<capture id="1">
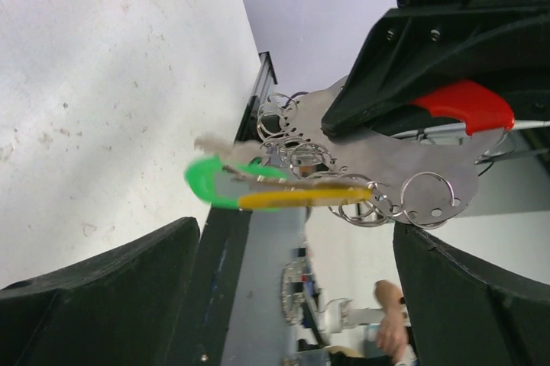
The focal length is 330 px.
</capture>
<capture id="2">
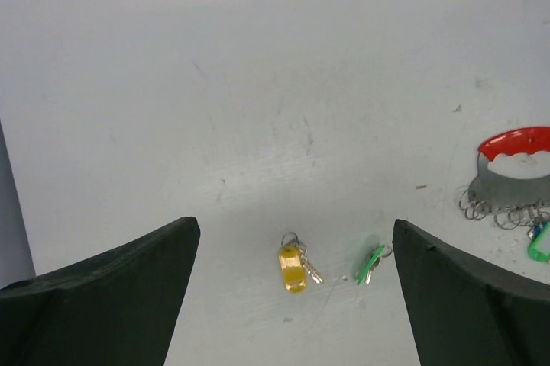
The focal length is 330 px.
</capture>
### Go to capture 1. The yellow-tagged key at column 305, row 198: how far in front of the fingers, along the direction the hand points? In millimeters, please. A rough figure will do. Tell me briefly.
I'd say 8 mm.

